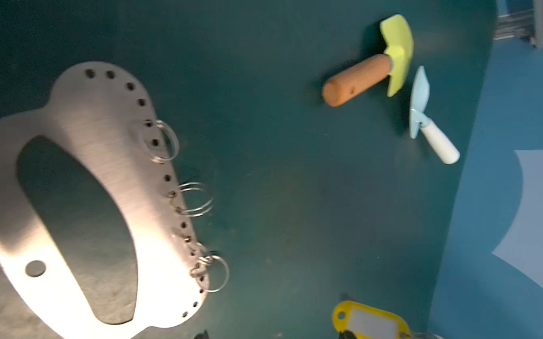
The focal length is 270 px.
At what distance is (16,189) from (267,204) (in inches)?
5.71

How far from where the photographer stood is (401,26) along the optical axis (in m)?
0.31

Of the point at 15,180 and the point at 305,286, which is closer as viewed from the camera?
the point at 15,180

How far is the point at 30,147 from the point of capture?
0.385 ft

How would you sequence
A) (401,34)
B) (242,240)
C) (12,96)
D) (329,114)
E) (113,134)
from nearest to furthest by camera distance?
(12,96), (113,134), (242,240), (329,114), (401,34)

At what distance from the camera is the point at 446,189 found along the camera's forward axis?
0.53 m

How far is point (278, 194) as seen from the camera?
221 mm

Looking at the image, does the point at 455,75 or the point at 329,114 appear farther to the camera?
the point at 455,75

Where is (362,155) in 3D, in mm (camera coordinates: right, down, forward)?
(100, -12, 299)

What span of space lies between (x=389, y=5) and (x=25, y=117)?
0.32m

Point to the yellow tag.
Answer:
(372, 326)

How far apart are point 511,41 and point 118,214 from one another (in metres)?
0.81

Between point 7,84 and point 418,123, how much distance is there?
40.2cm

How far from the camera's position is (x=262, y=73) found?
19.5cm

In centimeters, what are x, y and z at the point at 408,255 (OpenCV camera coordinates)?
(22.5, 13.3, 43.6)

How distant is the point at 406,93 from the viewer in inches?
13.76

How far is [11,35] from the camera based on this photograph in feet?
0.37

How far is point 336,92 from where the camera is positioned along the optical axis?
0.23 m
